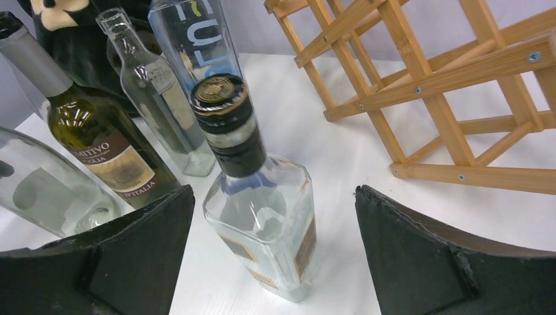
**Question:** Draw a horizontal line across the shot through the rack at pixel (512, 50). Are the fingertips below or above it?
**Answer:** Below.

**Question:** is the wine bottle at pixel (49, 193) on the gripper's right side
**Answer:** No.

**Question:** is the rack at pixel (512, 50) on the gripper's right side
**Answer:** Yes.

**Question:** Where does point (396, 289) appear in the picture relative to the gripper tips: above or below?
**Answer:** Below.

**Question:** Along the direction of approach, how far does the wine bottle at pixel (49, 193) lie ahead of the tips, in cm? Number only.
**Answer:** 9.7

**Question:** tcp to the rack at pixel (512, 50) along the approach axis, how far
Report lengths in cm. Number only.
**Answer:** 10.5

